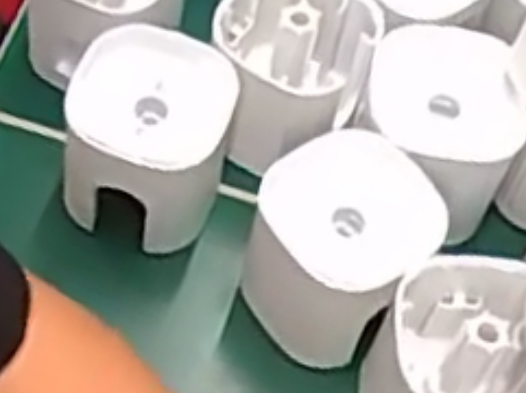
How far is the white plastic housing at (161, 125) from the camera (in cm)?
46.6
